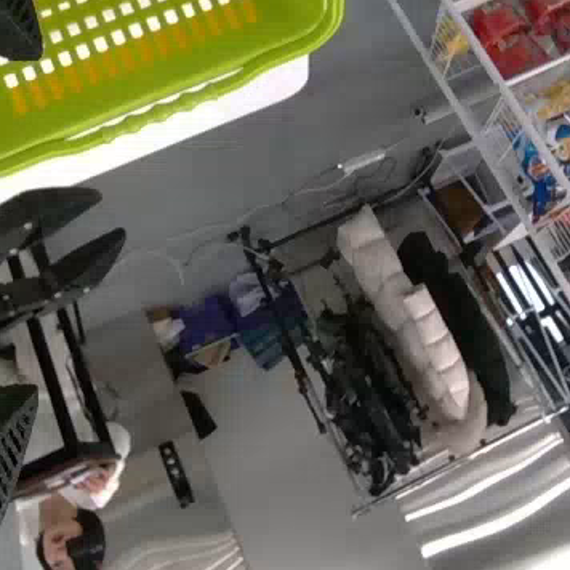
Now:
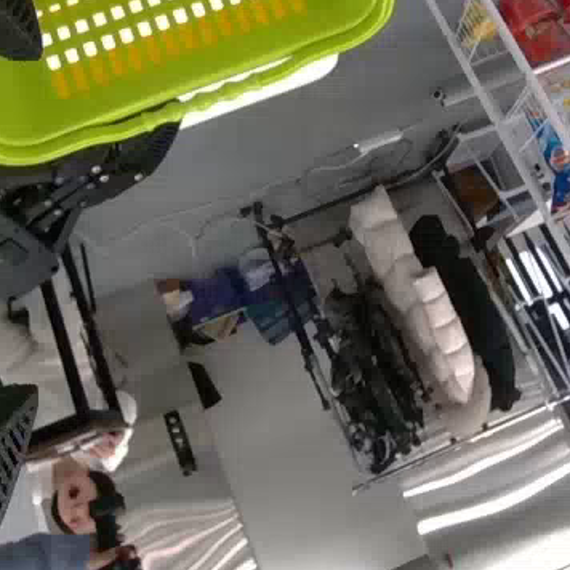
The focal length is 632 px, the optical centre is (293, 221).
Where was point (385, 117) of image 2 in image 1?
[367, 137]
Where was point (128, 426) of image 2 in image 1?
[120, 459]
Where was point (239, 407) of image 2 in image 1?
[235, 435]
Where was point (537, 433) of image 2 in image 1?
[536, 448]
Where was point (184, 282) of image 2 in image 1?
[174, 310]
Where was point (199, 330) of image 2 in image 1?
[191, 358]
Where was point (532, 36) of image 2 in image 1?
[504, 49]
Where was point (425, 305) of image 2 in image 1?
[416, 322]
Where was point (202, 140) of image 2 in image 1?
[186, 166]
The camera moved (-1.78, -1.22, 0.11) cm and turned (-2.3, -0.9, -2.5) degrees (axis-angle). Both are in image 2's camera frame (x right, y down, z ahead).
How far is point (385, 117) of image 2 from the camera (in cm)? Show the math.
Same point in image 1: (367, 137)
Lens distortion: small
Corrected for the turn = (367, 137) rotated by (2.3, 0.9, 2.5) degrees = (382, 114)
Disparity in x = 382 − 385 = -3 px, too small to triangulate
Depth ≈ 302.3 cm
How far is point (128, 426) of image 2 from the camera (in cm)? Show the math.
Same point in image 1: (120, 459)
Lens distortion: small
Corrected for the turn = (120, 459) rotated by (2.3, 0.9, 2.5) degrees = (123, 422)
Disparity in x = 123 − 128 = -5 px, too small to triangulate
Depth ≈ 189.6 cm
